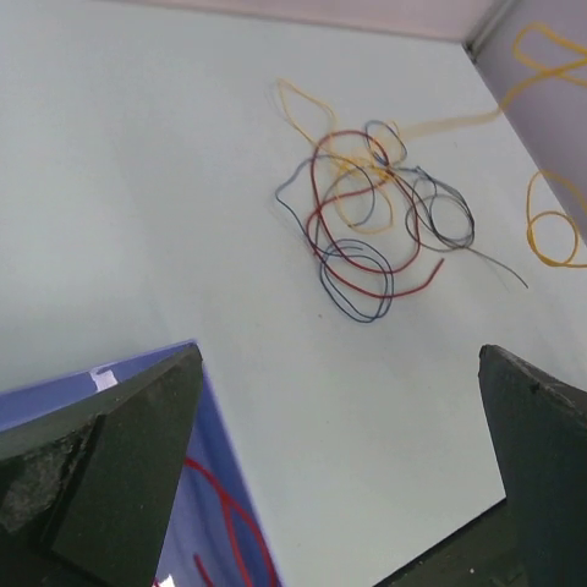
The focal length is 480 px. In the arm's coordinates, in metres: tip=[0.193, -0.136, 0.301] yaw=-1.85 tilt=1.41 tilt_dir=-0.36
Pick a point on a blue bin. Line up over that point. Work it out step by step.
Blue bin: at (197, 531)
Spot straight below the gripper: (192, 483)
Offset right in the picture: about 0.009 m
Offset up in the picture: about -0.035 m
Picture right, in the arm's axes = (cos(yaw), sin(yaw)) = (cos(-1.85), sin(-1.85)) = (-0.276, -0.961)
Picture up, in the arm's axes = (-sin(yaw), cos(yaw)) = (0.961, -0.276)
Move = offset right * picture right + offset up * picture up = 0.009 * (-0.276, -0.961) + (-0.035) * (0.961, -0.276) = (-0.036, 0.001) m
Goal = tip + move = (0.193, -0.136) + (-0.036, 0.001) = (0.157, -0.135) m
Length of the move = sqrt((-0.036)^2 + 0.001^2) = 0.036 m
Lined up already (within 0.02 m)? 0.036 >= 0.02, so no
